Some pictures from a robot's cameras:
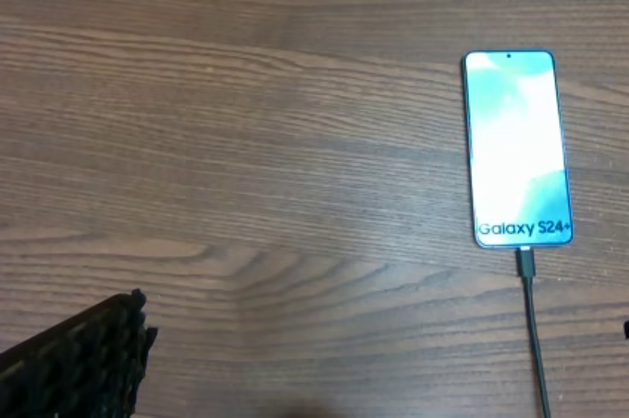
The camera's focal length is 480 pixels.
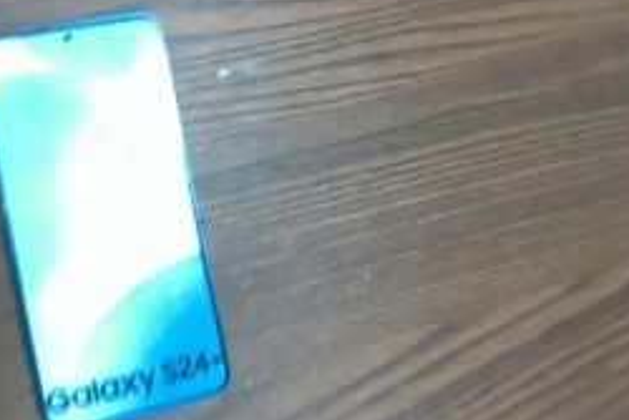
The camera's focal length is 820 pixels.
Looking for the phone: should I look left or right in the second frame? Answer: Left.
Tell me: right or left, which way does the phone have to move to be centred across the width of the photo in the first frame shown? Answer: Left.
